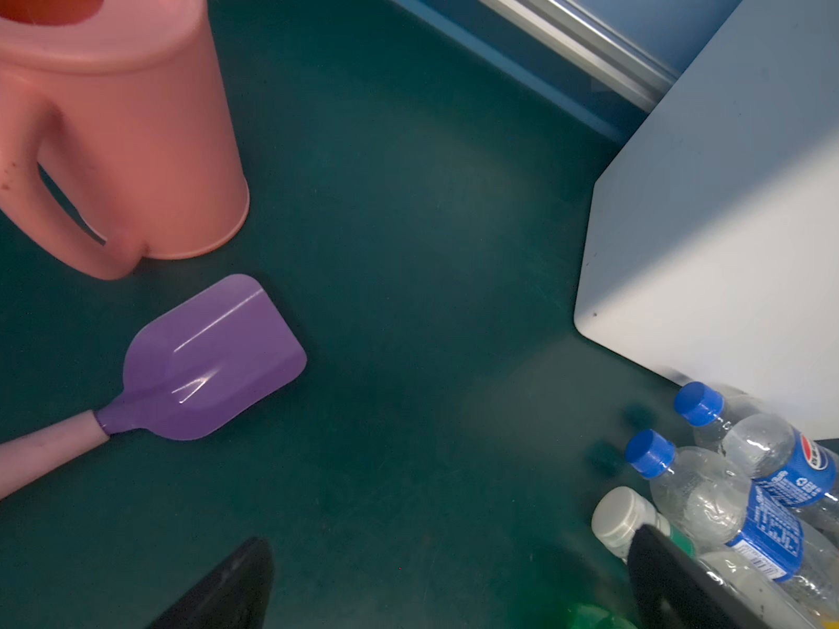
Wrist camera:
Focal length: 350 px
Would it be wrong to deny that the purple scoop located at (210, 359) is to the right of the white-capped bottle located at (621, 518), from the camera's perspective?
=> no
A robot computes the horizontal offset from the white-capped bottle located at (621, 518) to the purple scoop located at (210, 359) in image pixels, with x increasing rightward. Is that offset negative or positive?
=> negative
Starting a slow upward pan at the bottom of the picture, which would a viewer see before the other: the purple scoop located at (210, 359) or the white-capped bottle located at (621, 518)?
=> the white-capped bottle
